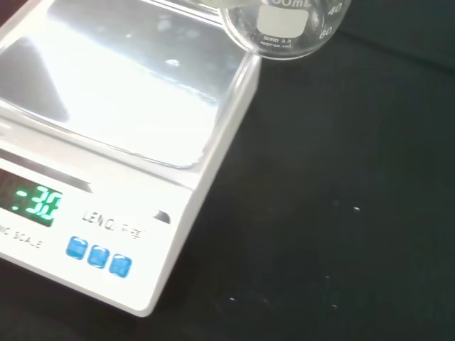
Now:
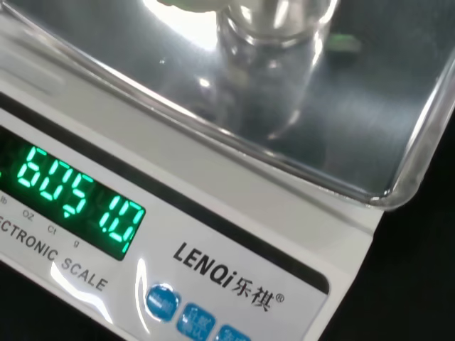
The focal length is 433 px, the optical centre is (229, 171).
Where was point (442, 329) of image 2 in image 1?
[259, 257]
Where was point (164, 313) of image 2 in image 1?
[79, 254]
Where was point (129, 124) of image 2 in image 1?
[51, 147]
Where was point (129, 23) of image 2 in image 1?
[48, 92]
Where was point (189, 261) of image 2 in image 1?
[91, 219]
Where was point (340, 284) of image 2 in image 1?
[175, 217]
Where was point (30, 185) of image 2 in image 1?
out of view
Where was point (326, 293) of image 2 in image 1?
[169, 223]
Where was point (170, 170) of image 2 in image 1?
[77, 170]
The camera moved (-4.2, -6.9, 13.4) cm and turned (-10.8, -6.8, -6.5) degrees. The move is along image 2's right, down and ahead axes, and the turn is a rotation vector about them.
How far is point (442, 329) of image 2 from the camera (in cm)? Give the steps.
Match in image 1: (259, 257)
Lens distortion: small
Corrected for the turn = (259, 257) rotated by (10.8, 6.8, 6.5) degrees = (305, 181)
Disparity in y = 181 − 329 = -148 px
Pixels from centre = 181 − 171 = 10 px
Depth = (focal length × move down − pixels from centre × move ahead) / disparity = (433 × (-6.9) − 10 × 13.4) / (-148) = (-2987.7 − 134) / (-148) = -3121.7 / (-148) = 21.1 cm
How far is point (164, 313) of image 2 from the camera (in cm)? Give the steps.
Match in image 1: (79, 254)
Lens distortion: small
Corrected for the turn = (79, 254) rotated by (10.8, 6.8, 6.5) degrees = (133, 156)
Disparity in y = 156 − 313 = -157 px
Pixels from centre = 156 − 171 = -15 px
Depth = (focal length × move down − pixels from centre × move ahead) / disparity = (433 × (-6.9) − (-15) × 13.4) / (-157) = (-2987.7 − (-201)) / (-157) = -2786.7 / (-157) = 17.7 cm
